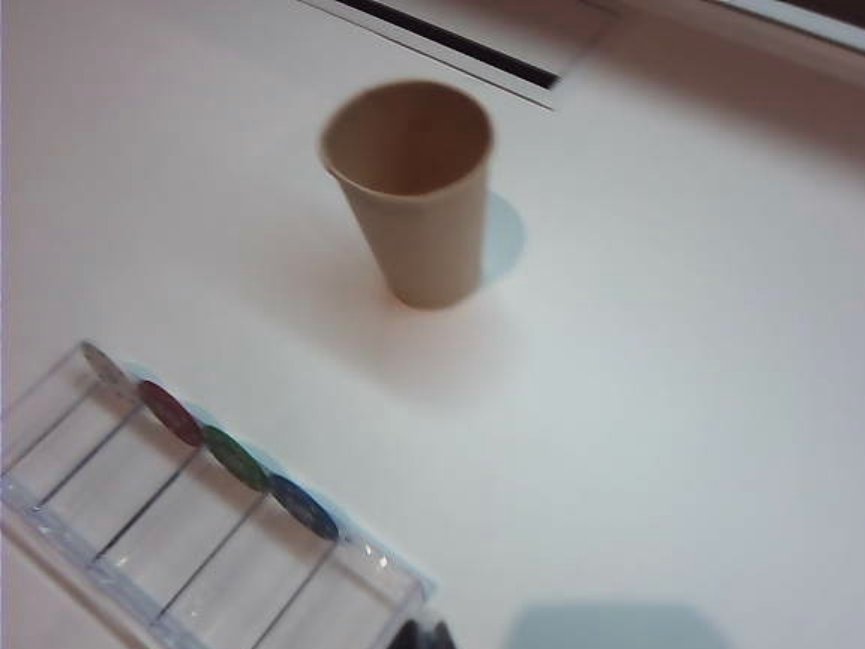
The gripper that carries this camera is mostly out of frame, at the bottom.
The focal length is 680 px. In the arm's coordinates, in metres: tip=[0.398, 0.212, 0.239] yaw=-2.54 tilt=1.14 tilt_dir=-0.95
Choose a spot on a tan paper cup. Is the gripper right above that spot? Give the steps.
Tan paper cup: pixel (405, 149)
Where the gripper would land: below the image
Error right in the image: about -0.042 m
Error up in the image: about 0.252 m
Image right, in the arm's axes = (cos(yaw), sin(yaw)) = (cos(-2.54), sin(-2.54)) = (-0.824, -0.566)
Image up, in the arm's axes = (-sin(yaw), cos(yaw)) = (0.566, -0.824)
Move = error right * image right + error up * image up = -0.042 * (-0.824, -0.566) + 0.252 * (0.566, -0.824) = (0.177, -0.184) m
Goal = tip + move = (0.398, 0.212) + (0.177, -0.184) = (0.575, 0.028) m
Distance to move = sqrt(0.177^2 + (-0.184)^2) = 0.255 m
Lined up (within 0.02 m)? 0.255 >= 0.02, so no
